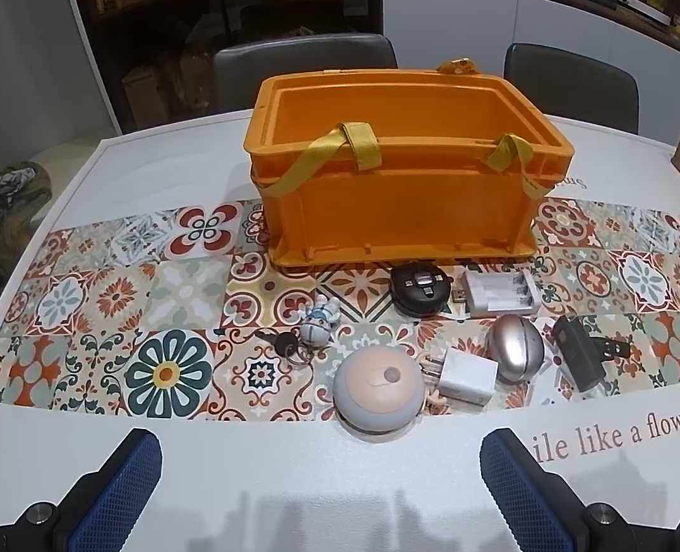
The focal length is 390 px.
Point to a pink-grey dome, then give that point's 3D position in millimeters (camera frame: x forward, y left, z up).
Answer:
(376,392), at (275, -27, -85)

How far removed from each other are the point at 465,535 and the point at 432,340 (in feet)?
0.566

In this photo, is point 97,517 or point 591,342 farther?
point 591,342

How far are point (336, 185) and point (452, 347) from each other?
0.571 ft

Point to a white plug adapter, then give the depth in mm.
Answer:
(468, 383), 286 mm

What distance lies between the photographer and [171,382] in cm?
31.8

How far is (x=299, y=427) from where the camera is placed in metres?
0.291

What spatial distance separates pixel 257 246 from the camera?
1.397 feet

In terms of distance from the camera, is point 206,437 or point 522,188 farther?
point 522,188

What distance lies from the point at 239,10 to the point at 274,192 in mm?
1321

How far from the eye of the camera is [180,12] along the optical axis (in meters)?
1.277

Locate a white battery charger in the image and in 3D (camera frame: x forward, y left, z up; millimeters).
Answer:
(502, 291), at (368, -164, -13)

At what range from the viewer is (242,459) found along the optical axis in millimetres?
273

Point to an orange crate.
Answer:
(408,165)

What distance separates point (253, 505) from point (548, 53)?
2.940 ft

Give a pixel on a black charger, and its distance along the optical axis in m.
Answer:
[581, 351], 0.295 m

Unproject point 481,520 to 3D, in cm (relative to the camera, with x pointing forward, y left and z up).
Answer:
(23.4, -10.9, -17.8)

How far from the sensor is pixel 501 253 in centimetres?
38.8

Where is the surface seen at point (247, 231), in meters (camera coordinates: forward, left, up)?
(0.446, 0.107, 0.053)

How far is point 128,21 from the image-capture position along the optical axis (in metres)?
0.972

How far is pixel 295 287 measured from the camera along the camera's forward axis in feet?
1.269

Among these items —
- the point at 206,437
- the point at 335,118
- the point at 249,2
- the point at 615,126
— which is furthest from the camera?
the point at 249,2

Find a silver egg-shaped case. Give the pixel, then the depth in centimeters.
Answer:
(515, 348), 29.9 centimeters
